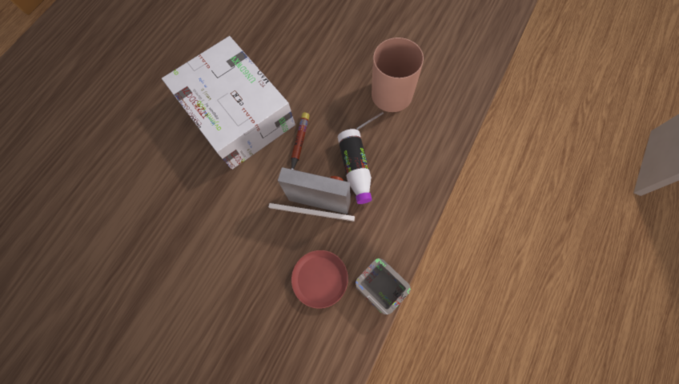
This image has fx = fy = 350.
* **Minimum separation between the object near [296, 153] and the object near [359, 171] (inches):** 2.9
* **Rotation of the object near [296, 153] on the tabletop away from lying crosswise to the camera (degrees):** 80
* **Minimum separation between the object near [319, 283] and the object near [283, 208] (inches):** 2.8
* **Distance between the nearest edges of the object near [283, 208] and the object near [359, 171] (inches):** 1.0
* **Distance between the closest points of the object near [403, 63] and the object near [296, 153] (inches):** 5.8
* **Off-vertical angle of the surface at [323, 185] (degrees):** 90
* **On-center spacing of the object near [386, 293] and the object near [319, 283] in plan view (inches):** 4.5
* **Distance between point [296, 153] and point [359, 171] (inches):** 5.8
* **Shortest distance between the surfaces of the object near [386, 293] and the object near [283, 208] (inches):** 3.6
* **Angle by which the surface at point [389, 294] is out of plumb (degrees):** 90
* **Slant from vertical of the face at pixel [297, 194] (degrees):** 0
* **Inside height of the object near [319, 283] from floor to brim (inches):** 0.5
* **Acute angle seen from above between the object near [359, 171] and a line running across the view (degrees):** 78
